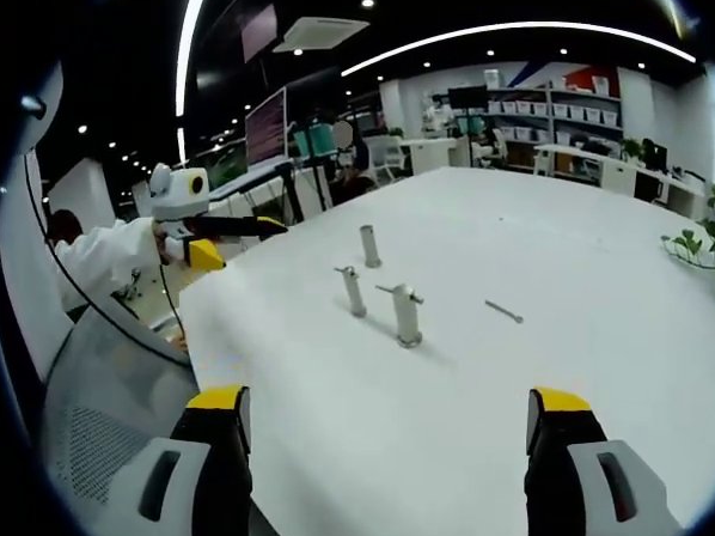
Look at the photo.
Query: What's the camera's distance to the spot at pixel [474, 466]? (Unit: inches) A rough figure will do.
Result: 5
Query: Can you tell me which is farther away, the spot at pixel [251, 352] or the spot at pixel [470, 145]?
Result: spot at pixel [470, 145]
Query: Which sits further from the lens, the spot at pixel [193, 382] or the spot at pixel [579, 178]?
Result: spot at pixel [579, 178]
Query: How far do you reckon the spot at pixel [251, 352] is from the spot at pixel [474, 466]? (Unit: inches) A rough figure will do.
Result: 10
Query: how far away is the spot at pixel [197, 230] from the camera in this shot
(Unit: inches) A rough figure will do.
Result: 12
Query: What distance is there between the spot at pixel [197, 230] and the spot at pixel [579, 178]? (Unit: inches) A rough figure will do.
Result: 196
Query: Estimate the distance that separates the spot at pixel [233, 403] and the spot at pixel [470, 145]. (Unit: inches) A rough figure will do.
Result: 159
